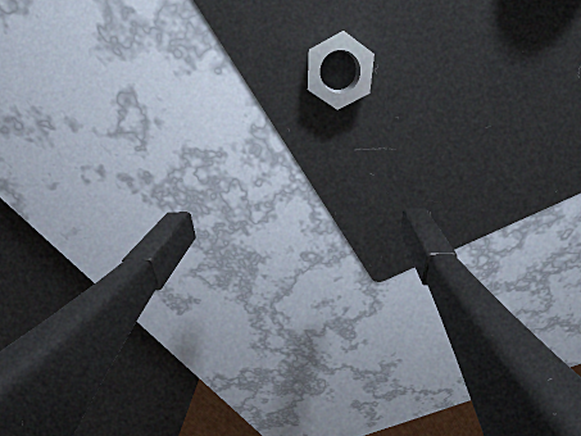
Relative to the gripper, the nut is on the right.
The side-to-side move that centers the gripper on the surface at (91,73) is 14cm to the left.
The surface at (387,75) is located 13cm from the end effector's fingertips.
